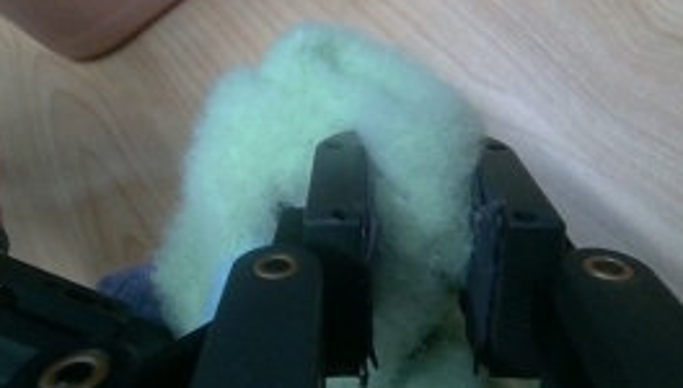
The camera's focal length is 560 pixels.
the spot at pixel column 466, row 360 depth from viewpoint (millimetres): 89
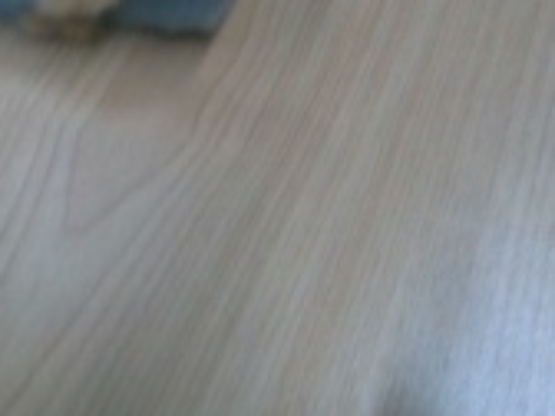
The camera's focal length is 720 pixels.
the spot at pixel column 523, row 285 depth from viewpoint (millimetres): 137
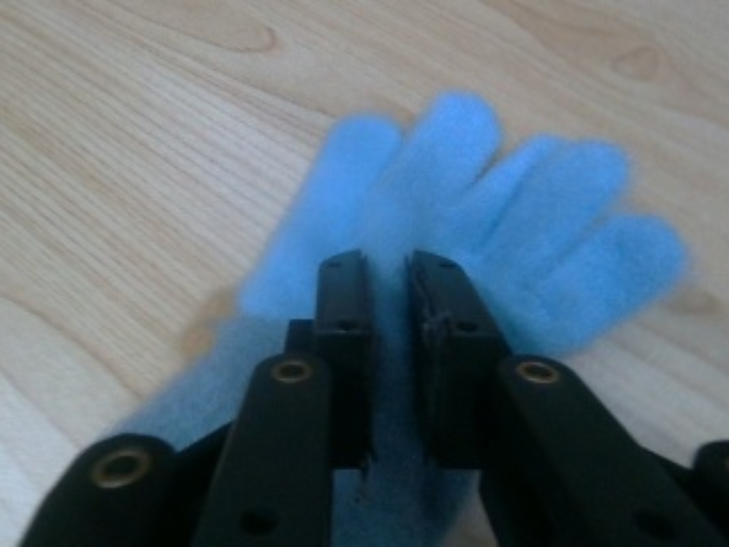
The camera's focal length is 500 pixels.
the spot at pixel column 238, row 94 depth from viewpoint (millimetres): 134
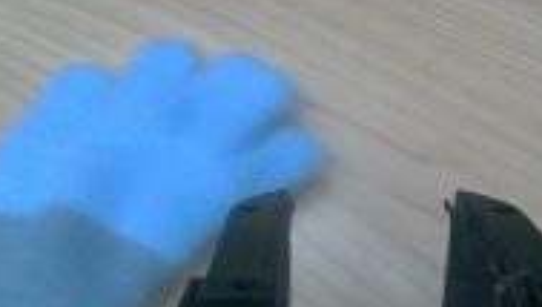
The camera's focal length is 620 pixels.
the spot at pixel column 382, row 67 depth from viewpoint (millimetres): 202
